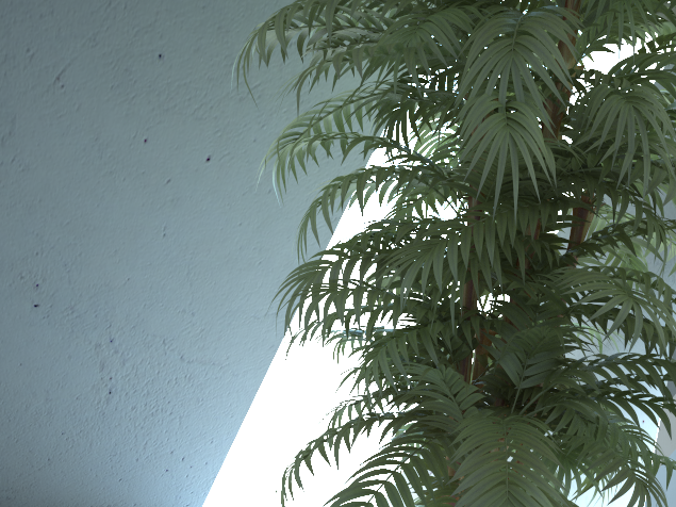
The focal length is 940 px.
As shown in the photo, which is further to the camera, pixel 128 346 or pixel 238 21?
pixel 128 346

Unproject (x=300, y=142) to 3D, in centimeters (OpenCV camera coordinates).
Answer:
(-7, -20, 169)

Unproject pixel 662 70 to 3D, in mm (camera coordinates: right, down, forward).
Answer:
(545, -306, 1594)

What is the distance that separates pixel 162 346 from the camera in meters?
2.74

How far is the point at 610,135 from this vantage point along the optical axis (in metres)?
1.24

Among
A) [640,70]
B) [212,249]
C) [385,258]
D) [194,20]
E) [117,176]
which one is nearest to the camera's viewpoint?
[385,258]

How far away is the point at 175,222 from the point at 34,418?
2.67 feet

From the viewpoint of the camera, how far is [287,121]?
2368mm

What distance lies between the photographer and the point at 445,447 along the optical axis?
150 cm

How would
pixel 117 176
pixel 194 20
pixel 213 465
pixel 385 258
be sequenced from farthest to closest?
pixel 213 465, pixel 117 176, pixel 194 20, pixel 385 258

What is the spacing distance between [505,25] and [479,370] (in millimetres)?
597

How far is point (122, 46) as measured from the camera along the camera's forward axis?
2.16m

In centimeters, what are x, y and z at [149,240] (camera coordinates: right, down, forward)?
(-50, -3, 250)

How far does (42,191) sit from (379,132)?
0.85 metres

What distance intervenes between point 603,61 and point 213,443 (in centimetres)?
168

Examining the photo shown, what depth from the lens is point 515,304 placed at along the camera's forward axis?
1.60 m

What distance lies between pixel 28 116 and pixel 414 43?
44.6 inches

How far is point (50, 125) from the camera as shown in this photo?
224 cm

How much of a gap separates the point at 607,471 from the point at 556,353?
0.89 feet

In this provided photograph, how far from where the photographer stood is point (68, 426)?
286 centimetres

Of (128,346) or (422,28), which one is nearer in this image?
(422,28)

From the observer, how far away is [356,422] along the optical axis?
1677 mm
